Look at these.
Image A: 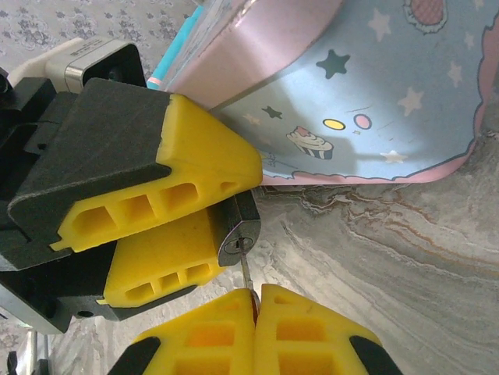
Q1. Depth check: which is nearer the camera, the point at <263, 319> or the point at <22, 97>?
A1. The point at <263, 319>.

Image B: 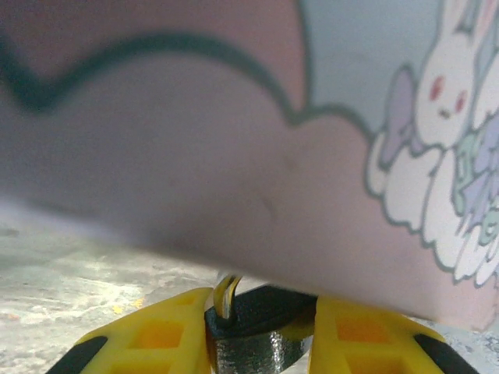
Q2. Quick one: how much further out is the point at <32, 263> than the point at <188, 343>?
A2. 2 cm.

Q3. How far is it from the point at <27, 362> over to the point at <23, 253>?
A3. 4 cm.

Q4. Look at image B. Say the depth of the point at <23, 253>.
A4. 8 cm.

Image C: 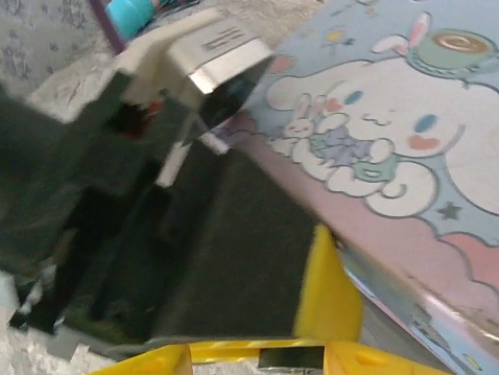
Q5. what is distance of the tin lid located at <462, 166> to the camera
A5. 12 cm.

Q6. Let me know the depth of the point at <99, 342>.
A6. 9 cm.

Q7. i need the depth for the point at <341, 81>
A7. 17 cm.

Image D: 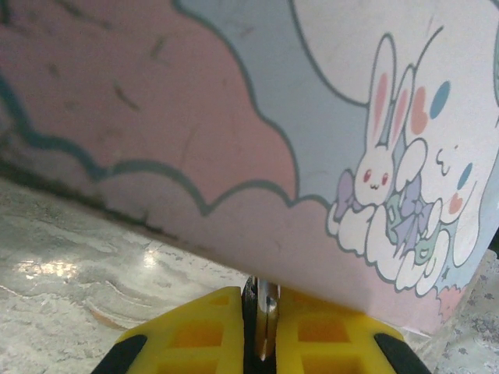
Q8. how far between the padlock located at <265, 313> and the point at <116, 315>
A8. 8 cm.

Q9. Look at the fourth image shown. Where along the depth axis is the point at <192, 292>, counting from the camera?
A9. 14 cm.

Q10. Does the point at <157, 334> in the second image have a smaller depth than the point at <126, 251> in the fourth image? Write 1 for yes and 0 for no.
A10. 1

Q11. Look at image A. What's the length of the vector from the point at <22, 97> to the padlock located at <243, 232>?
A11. 8 cm.

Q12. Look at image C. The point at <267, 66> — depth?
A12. 16 cm.

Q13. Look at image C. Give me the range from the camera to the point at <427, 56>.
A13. 16 cm.

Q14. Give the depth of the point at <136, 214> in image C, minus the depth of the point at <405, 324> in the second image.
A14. 3 cm.

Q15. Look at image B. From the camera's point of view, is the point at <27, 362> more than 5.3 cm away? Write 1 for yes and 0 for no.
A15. 1

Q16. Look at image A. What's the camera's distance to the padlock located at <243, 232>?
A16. 10 cm.

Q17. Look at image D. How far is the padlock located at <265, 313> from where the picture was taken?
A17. 7 cm.

